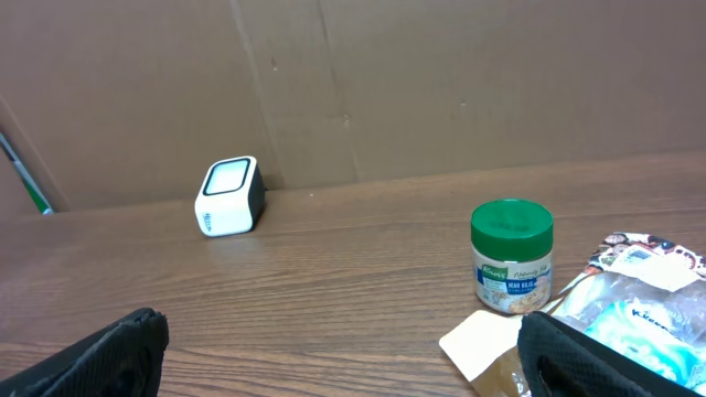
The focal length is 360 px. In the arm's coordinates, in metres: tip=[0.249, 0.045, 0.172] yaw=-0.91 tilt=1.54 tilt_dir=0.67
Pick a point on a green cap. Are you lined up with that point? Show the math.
Green cap: pixel (511, 221)
Spot straight below the gripper: below the picture
Error right in the picture ≈ 0.114 m
Error up in the picture ≈ 0.191 m
Picture right, in the arm's axes = (cos(yaw), sin(yaw)) = (cos(-0.91), sin(-0.91)) = (0.614, -0.790)
Picture up, in the arm's axes = (-sin(yaw), cos(yaw)) = (0.790, 0.614)
Move = error right × picture right + error up × picture up = 0.114 × (0.614, -0.790) + 0.191 × (0.790, 0.614) = (0.221, 0.027) m
Goal = tip + move = (0.249, 0.045) + (0.221, 0.027) = (0.470, 0.072) m
Length of the move = √(0.221² + 0.027²) = 0.223 m
Lined up (within 0.02 m)? 0.223 ≥ 0.02, so no
